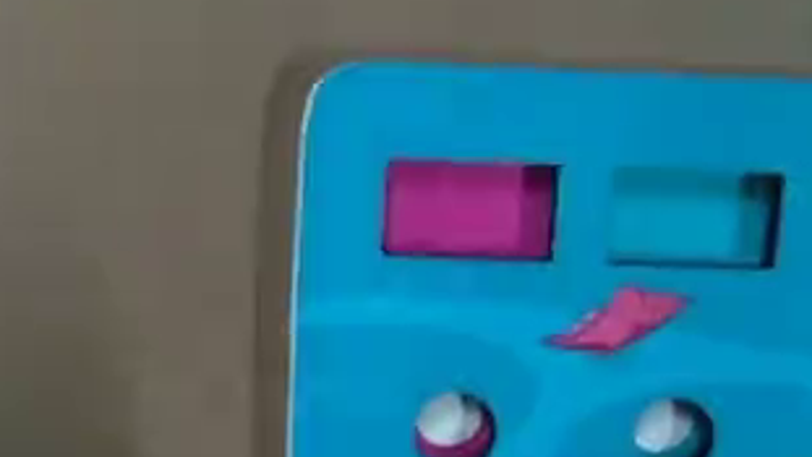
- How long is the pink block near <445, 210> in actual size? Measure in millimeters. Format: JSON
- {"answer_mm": 24}
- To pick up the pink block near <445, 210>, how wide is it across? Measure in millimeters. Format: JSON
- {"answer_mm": 13}
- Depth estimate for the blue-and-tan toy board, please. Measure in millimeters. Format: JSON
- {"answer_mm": 145}
